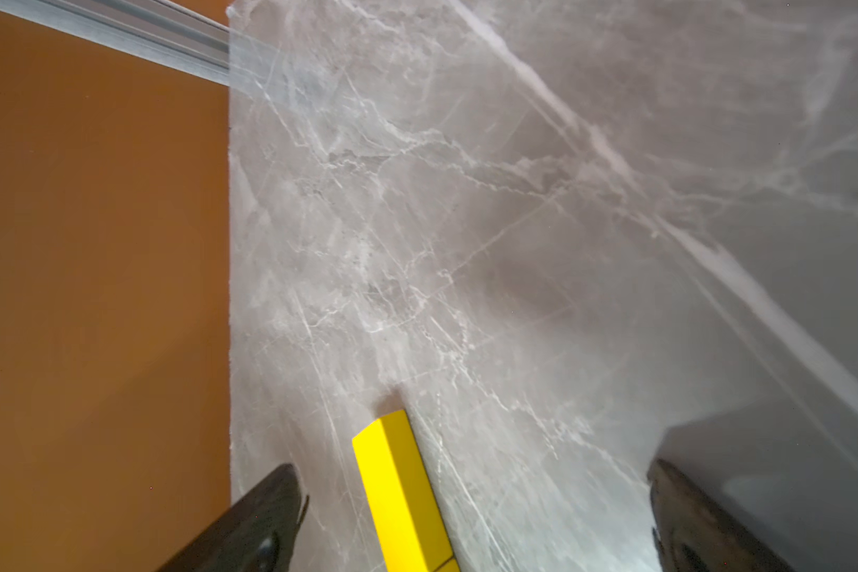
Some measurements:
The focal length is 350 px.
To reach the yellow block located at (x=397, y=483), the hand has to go left.
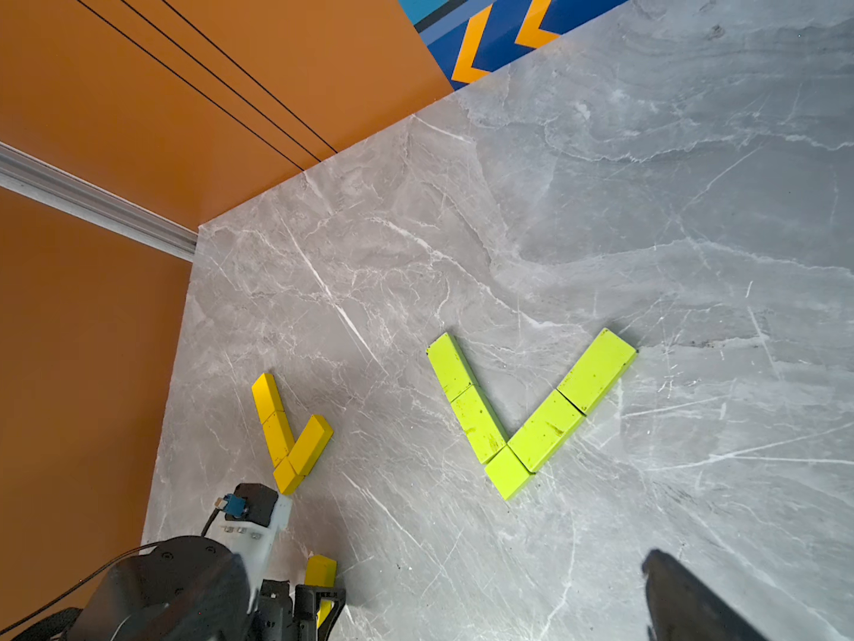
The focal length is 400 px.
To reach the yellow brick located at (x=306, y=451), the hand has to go left.
